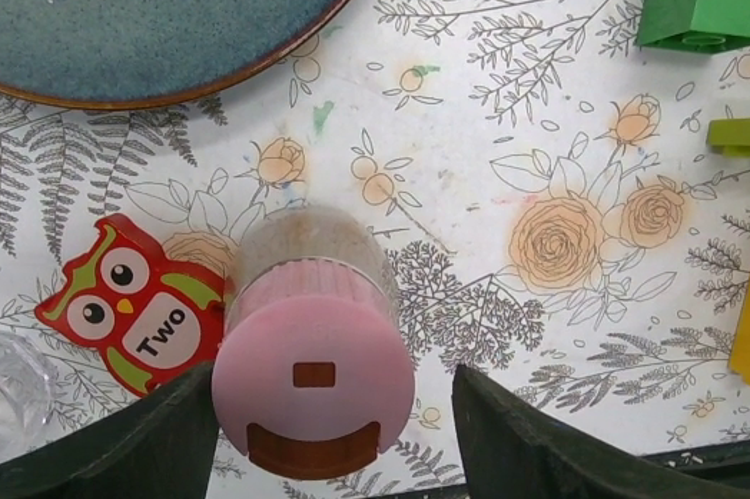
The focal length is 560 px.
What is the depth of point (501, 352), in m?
0.244
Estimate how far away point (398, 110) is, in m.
0.212
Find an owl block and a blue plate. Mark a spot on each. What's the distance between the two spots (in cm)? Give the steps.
Owl block: at (148, 310), depth: about 21.0 cm
Blue plate: at (62, 35), depth: about 18.2 cm
Offset across the image: about 9.3 cm
Depth offset = 21.0 - 18.2 = 2.8 cm
Total distance = sqrt(offset across the image^2 + depth offset^2) = sqrt(9.3^2 + 2.8^2) = 9.7 cm
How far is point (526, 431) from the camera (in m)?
0.097
